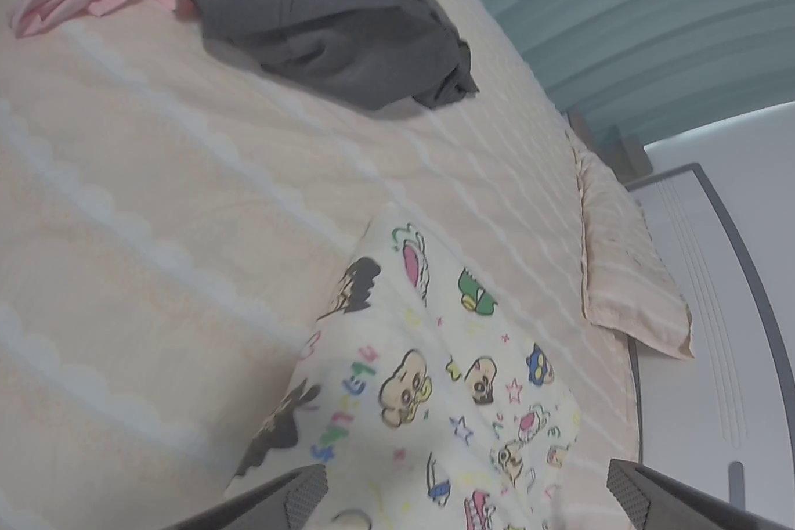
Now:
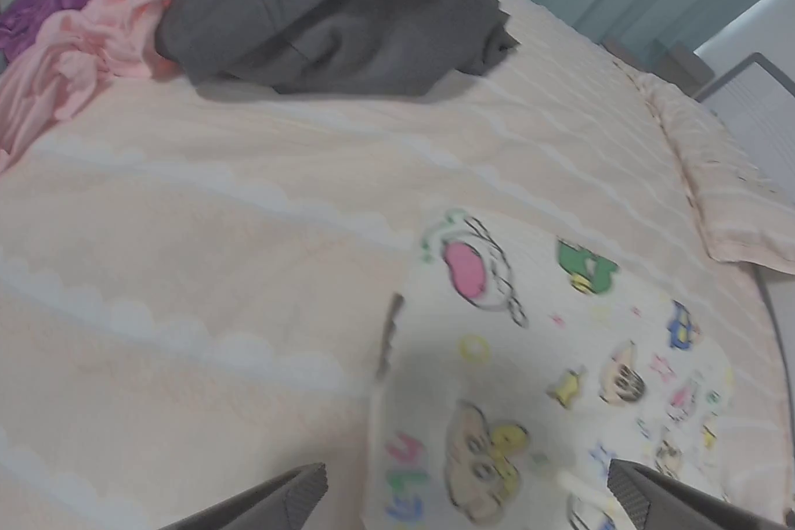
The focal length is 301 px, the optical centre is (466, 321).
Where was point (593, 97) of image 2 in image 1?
[526, 157]
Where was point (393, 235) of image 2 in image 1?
[305, 211]
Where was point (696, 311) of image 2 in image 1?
[552, 355]
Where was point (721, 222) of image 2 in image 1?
[603, 291]
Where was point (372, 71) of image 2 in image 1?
[339, 79]
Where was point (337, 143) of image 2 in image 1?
[290, 128]
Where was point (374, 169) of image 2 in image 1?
[310, 158]
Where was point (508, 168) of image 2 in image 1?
[416, 190]
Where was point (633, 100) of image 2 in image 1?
[566, 170]
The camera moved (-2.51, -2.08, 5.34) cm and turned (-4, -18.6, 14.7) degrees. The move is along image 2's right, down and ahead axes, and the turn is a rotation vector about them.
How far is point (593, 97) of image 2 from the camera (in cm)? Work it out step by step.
Same point in image 1: (526, 157)
Lens distortion: too large to triangulate
Depth ≈ 40.9 cm
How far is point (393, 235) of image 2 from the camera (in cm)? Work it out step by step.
Same point in image 1: (305, 211)
Lens distortion: too large to triangulate
Depth ≈ 15.3 cm
